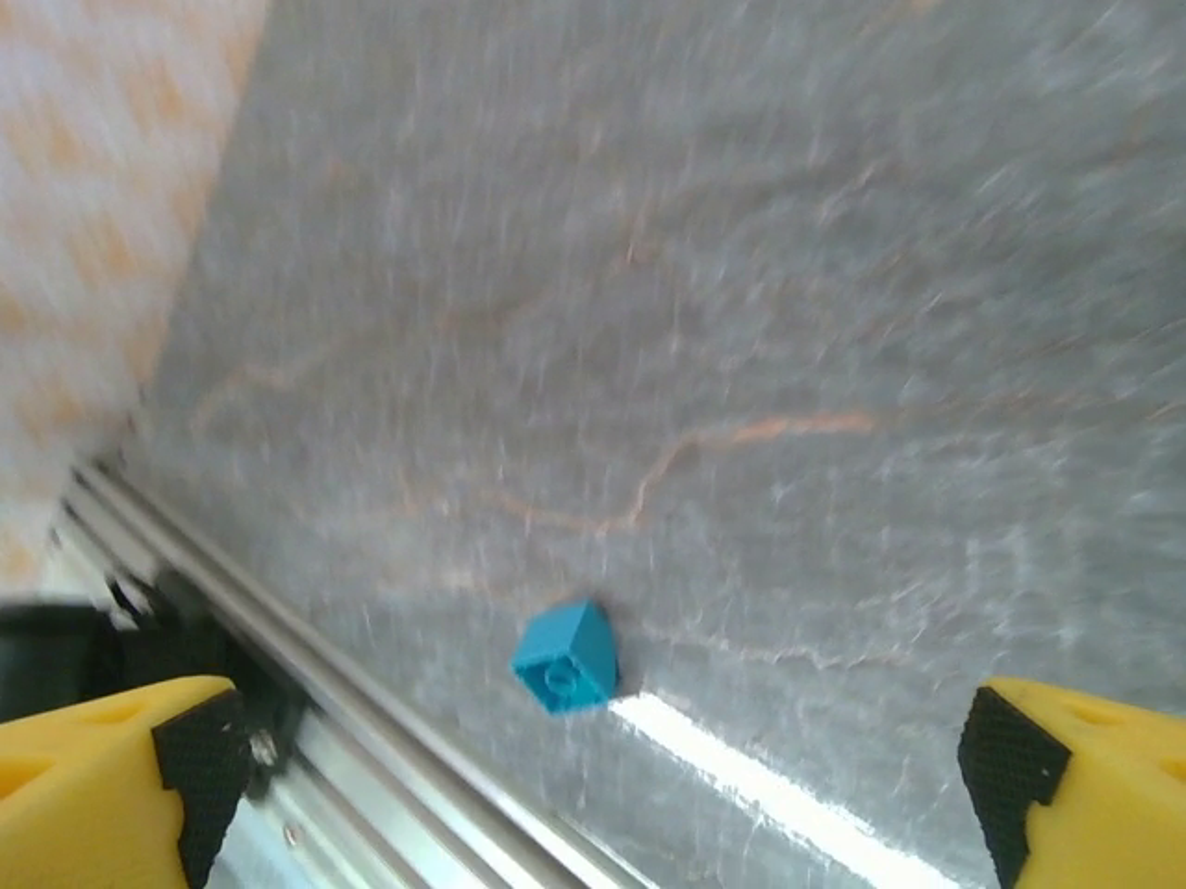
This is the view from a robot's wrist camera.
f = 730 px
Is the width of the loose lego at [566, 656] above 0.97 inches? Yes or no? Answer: Yes
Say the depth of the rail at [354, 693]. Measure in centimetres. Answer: 38.9 centimetres
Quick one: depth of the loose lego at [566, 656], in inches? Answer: 11.4 inches
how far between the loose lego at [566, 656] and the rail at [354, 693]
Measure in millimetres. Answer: 164 millimetres
